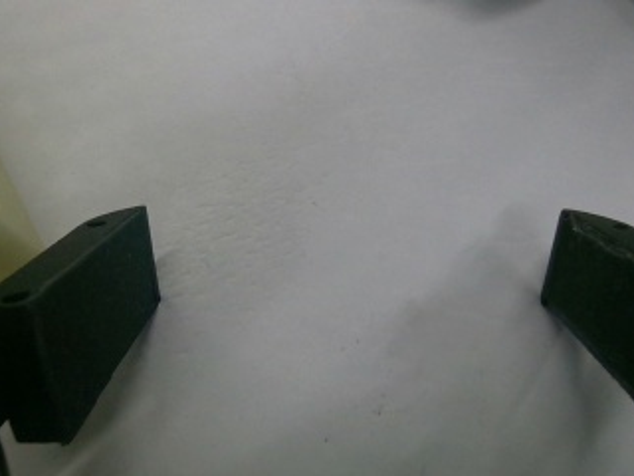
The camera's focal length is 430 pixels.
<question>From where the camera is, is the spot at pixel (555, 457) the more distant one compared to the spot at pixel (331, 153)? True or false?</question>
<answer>false</answer>
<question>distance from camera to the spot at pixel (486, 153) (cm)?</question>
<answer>11.6 cm</answer>
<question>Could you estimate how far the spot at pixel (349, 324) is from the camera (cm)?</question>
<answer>9.5 cm</answer>
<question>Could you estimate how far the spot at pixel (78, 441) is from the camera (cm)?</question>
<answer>8.4 cm</answer>
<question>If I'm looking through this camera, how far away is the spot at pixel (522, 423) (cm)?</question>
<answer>8.7 cm</answer>
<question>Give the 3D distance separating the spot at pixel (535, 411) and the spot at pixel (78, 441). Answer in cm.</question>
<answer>9.2 cm</answer>
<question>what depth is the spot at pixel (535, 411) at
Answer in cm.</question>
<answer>8.8 cm</answer>
